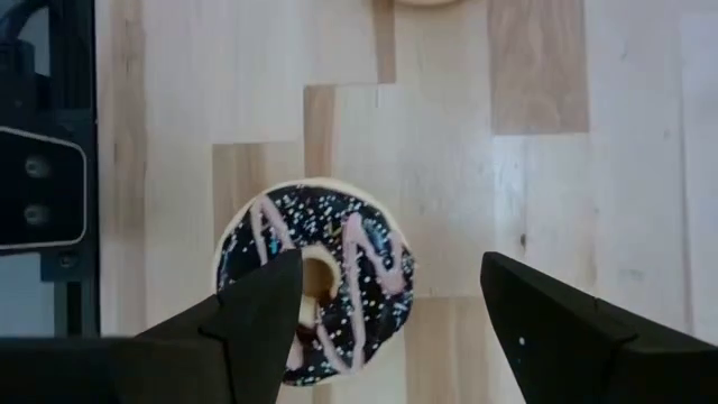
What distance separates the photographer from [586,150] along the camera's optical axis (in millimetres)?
166

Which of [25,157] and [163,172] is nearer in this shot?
[25,157]

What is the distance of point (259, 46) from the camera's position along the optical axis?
16.8 centimetres

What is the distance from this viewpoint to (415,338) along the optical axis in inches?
6.45

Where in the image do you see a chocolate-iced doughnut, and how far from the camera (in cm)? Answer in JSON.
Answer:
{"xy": [341, 281], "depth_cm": 13.8}

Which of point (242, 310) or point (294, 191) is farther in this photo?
point (294, 191)

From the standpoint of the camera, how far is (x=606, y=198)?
0.165 metres

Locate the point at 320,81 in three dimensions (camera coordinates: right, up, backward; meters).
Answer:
(-0.018, 0.056, -0.167)

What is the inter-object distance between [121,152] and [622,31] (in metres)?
0.239

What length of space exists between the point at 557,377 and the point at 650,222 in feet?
0.439

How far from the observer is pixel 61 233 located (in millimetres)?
142

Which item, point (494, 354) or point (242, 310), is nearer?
point (242, 310)

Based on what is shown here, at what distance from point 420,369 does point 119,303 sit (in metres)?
0.140

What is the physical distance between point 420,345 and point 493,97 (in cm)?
11.8

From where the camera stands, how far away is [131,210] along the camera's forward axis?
166mm

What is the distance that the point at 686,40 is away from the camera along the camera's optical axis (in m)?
0.167

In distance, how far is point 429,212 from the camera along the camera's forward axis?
0.165 m

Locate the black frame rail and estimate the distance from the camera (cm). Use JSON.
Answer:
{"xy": [45, 180], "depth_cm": 13.7}

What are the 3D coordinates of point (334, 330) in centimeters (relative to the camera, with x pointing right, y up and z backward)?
(-0.9, -4.8, -13.6)
